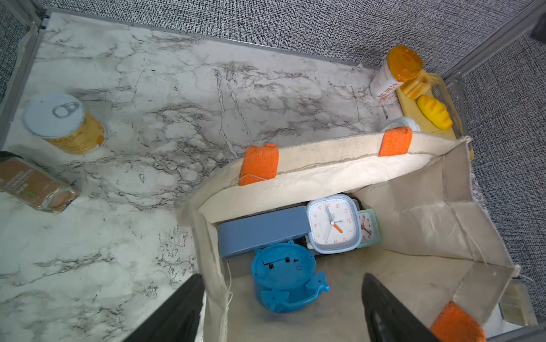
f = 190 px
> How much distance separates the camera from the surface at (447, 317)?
around 0.193m
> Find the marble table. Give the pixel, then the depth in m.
(148, 89), 0.400m
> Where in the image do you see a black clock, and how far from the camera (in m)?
I can't see the black clock here.
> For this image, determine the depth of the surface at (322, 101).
around 0.508m
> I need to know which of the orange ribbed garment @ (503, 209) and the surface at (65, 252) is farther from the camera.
The camera can't see the orange ribbed garment from here.
